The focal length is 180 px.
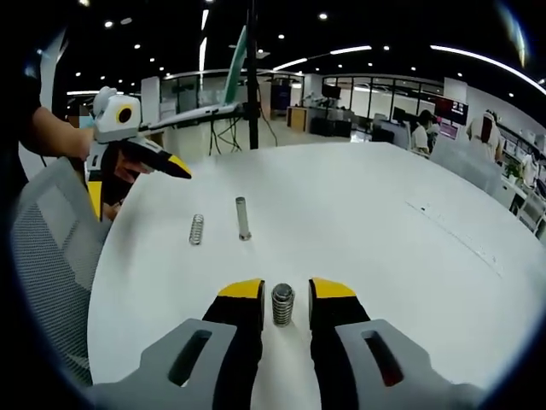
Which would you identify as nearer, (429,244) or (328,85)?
(429,244)

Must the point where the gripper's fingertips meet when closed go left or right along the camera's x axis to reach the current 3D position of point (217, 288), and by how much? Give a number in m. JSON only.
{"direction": "left", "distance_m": 0.068}

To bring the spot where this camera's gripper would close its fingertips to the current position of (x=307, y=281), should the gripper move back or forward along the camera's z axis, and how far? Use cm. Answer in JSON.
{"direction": "forward", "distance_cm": 5.1}

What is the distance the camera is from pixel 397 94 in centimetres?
394.5

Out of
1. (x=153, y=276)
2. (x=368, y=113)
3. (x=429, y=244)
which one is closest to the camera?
(x=153, y=276)

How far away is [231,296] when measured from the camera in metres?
0.081

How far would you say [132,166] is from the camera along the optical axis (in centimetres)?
22.1

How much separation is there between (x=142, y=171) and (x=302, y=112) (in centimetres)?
512.1

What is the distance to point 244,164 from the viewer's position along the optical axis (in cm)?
47.3

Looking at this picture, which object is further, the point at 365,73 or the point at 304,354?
the point at 365,73

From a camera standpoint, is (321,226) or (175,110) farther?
(175,110)

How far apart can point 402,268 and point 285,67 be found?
20.885 feet

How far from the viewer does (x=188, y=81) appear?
4146 millimetres

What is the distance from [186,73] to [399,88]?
21.604 ft

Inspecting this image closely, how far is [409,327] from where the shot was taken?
111 millimetres

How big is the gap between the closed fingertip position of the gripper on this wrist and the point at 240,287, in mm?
45

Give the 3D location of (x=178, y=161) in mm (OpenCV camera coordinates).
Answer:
(-159, -62, 247)

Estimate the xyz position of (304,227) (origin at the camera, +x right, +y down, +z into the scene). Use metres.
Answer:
(0.035, 0.038, 0.254)

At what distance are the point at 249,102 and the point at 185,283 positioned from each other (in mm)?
617

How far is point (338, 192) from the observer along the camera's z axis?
347mm

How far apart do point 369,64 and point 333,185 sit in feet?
20.120

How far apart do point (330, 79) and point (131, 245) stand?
6527mm

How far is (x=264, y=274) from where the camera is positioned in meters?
0.183

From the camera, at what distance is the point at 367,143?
826 millimetres

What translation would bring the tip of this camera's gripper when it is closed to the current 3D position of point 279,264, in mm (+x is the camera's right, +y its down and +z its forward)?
(-5, 10, 71)

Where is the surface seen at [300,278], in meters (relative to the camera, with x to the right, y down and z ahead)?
(0.022, 0.082, 0.180)

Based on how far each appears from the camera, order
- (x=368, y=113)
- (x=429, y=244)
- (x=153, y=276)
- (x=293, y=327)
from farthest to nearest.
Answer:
(x=368, y=113) → (x=429, y=244) → (x=153, y=276) → (x=293, y=327)
